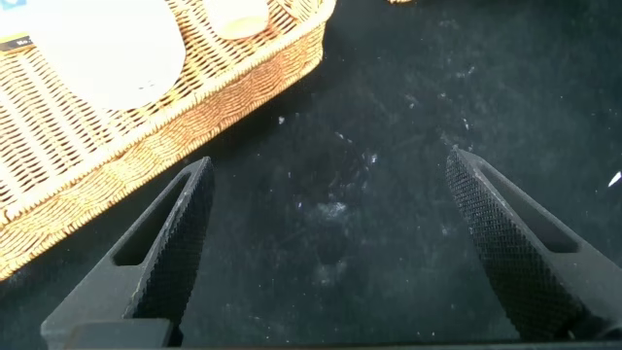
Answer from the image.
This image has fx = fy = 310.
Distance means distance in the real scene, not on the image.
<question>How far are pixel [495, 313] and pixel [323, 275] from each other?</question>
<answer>14.4 cm.</answer>
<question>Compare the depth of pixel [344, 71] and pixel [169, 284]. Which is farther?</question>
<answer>Pixel [344, 71].</answer>
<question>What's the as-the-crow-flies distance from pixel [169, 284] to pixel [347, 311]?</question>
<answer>19.5 cm.</answer>
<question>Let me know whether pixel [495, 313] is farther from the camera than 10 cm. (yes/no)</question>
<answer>Yes.</answer>
